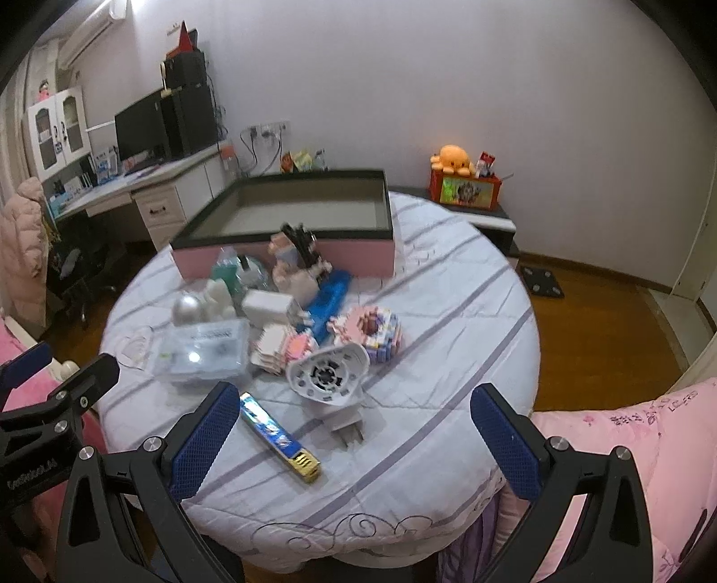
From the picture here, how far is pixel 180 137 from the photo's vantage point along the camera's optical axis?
3.099ft

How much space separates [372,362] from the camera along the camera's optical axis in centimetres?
22.8

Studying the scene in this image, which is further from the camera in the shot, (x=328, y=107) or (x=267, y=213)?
(x=328, y=107)

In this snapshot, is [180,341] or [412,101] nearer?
[180,341]

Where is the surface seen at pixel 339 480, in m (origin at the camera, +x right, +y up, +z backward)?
(-0.010, -0.117, -0.161)

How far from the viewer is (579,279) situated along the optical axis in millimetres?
1435

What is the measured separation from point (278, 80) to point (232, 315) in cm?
141.2

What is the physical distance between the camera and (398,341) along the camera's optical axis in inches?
8.98

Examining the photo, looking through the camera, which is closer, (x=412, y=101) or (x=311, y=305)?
(x=311, y=305)

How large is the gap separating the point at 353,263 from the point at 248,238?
4.74 inches

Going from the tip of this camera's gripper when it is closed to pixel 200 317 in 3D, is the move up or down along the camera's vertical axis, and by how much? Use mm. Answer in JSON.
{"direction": "up", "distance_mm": 27}

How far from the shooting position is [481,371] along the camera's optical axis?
0.216m

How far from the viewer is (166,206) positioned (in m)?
0.992

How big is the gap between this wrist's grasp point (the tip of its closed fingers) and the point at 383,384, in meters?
0.093

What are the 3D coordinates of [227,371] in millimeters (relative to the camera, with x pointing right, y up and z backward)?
(-99, -50, -198)

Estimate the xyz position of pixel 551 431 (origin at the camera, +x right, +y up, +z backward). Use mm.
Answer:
(306, -191, -314)

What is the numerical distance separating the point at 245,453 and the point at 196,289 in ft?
0.738

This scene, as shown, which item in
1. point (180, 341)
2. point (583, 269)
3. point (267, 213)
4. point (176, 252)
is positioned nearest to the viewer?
point (180, 341)

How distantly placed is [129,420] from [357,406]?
0.216 m

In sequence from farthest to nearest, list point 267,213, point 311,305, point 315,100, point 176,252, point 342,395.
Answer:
point 315,100
point 267,213
point 176,252
point 311,305
point 342,395

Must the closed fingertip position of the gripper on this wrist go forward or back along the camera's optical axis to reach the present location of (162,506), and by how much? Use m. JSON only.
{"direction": "back", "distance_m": 0.090}

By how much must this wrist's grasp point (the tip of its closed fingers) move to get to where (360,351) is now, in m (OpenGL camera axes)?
(0.004, 0.006, -0.062)

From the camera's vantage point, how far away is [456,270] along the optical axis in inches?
12.54

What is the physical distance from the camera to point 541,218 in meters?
1.330

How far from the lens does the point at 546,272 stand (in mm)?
1448

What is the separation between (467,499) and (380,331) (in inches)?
5.95

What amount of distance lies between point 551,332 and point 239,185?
1.442 metres
